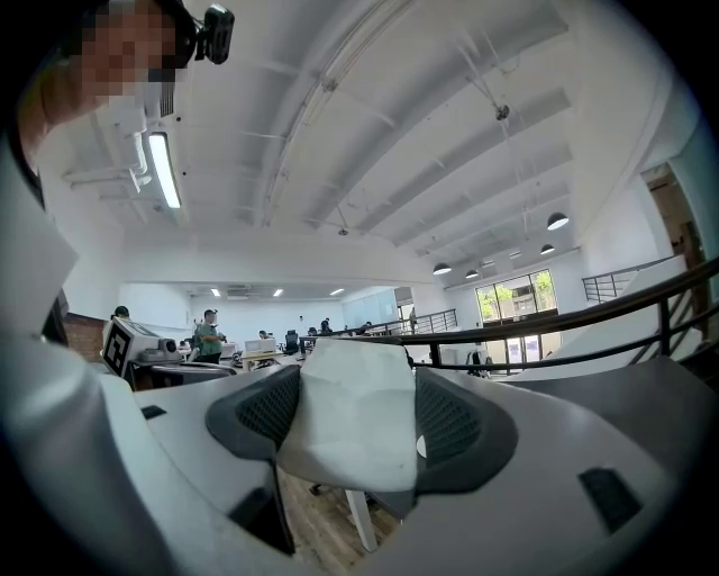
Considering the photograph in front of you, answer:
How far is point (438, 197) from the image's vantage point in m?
3.754

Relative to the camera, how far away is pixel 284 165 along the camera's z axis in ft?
6.636

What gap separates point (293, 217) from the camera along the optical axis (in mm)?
3775

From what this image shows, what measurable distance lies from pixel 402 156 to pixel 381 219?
6.073 ft

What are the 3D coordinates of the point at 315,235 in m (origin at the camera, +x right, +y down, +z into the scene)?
(-1.128, -1.315, 4.208)

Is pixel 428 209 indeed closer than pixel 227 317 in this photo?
Yes

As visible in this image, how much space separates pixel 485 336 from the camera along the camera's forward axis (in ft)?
2.636

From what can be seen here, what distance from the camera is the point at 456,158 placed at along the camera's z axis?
100.87 inches

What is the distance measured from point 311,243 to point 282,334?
4.351 meters

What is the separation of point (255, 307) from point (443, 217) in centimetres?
767.2

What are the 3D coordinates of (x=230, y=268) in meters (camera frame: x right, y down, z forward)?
(-2.547, -0.365, 2.908)

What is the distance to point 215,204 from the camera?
252.2 cm

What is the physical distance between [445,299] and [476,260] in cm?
216.4

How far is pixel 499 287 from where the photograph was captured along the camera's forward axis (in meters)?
5.709

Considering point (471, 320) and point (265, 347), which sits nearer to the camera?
point (265, 347)

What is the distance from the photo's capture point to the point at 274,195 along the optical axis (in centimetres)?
257.6

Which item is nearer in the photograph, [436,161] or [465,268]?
[436,161]

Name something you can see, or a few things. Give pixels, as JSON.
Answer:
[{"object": "folded white tissue", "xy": [353, 419]}]
